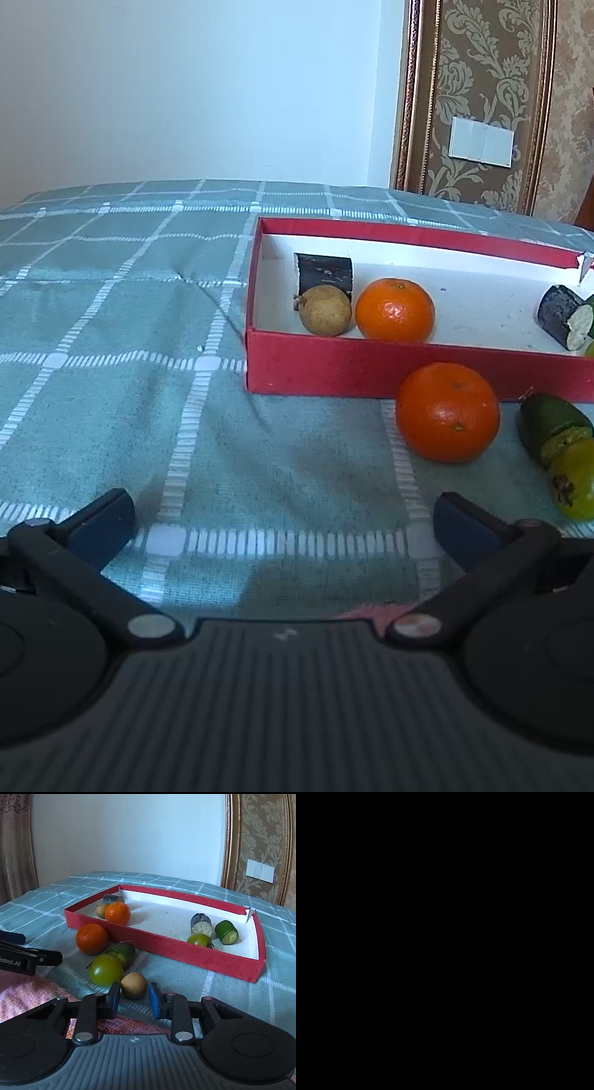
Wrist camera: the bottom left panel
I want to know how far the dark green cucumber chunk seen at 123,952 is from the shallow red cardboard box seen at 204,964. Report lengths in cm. Around 9.7cm.
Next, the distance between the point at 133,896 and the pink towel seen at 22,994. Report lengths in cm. About 32.7cm.
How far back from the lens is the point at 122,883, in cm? 55.2cm.
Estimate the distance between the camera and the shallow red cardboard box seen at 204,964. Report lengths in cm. Maybe 19.6cm.
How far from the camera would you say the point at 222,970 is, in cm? 19.0cm, roughly.
